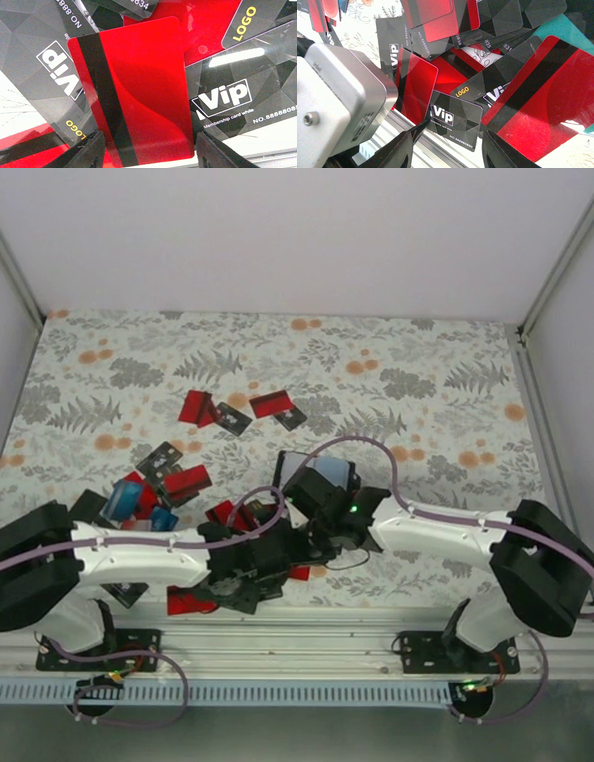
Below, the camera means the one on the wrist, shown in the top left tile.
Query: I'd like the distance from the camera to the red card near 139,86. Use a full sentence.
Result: Looking through the camera, the red card near 139,86 is about 0.082 meters away.
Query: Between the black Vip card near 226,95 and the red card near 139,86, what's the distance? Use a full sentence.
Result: From the black Vip card near 226,95 to the red card near 139,86 it is 0.048 meters.
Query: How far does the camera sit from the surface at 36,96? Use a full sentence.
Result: From where the picture was taken, the surface at 36,96 is about 0.089 meters away.
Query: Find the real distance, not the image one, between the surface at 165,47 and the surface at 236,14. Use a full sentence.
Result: The distance separating the surface at 165,47 and the surface at 236,14 is roughly 0.036 meters.
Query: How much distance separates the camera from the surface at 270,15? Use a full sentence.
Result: Measured from the camera, the surface at 270,15 is 0.071 meters away.
